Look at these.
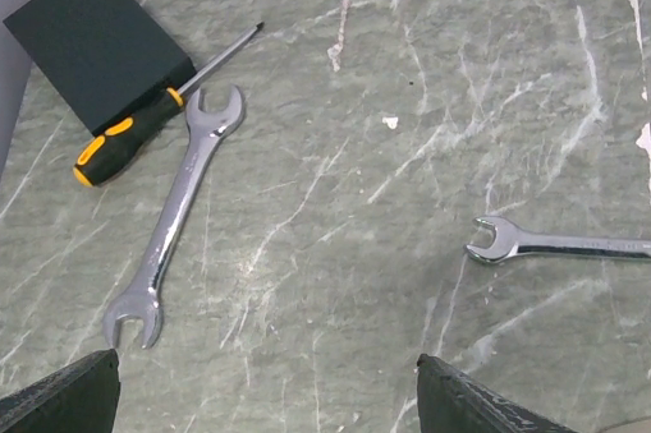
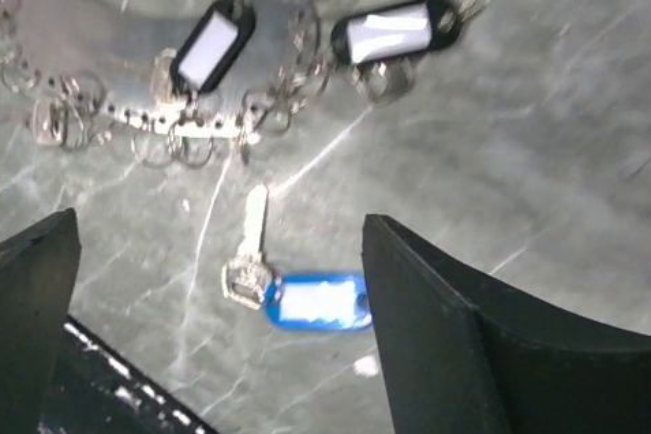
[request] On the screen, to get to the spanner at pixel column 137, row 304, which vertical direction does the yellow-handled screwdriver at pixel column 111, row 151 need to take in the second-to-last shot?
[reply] Down.
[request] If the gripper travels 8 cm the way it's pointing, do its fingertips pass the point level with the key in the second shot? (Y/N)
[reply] Y.
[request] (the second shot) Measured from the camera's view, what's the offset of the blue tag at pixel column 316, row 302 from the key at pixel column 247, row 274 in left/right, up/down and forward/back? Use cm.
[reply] Right 3 cm, then down 1 cm, then back 2 cm.
